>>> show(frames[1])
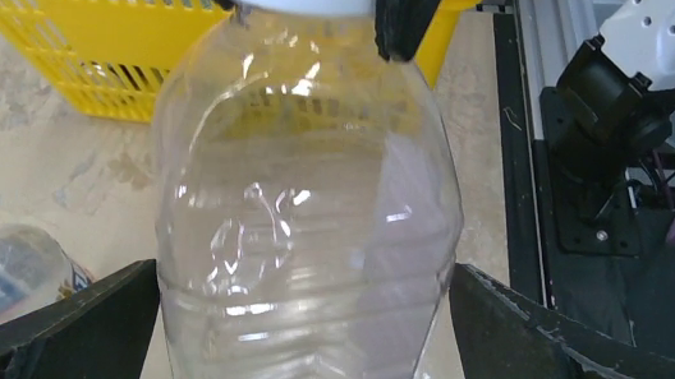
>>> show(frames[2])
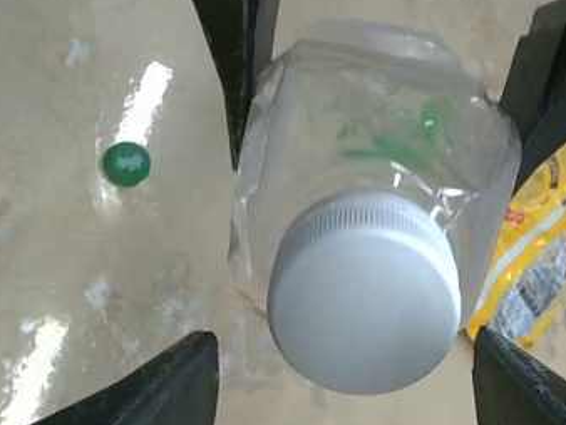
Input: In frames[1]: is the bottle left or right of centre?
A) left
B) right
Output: A)
